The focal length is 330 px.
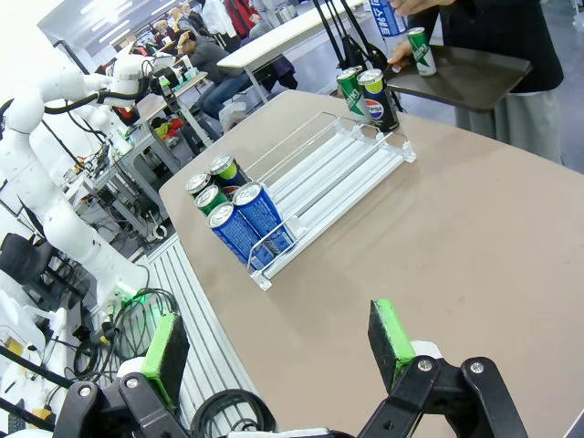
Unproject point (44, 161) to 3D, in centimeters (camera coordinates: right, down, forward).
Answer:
(-196.5, -52.7, 206.8)

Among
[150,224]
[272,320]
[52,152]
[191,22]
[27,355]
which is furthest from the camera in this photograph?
[191,22]

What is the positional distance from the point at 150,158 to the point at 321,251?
115.85 inches

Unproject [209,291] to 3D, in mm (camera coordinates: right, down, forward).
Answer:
(-160, 123, 618)

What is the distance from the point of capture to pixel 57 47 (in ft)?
9.406

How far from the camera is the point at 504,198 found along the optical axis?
44.8 cm

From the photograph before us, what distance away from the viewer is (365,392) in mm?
367

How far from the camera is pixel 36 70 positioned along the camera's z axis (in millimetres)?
597

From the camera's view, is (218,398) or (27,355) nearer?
(218,398)

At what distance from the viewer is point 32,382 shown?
81.5 centimetres

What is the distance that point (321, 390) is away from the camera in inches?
15.51

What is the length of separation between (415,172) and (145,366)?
1.872ft

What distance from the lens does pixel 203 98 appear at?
289.7 centimetres

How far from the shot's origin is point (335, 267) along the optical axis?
1.706 ft

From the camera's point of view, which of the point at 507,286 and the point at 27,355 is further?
the point at 27,355

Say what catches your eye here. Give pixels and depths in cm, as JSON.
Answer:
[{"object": "table", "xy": [493, 237], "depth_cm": 41.7}]

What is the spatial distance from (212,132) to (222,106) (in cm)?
52.7

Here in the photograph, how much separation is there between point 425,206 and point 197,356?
1.932 feet
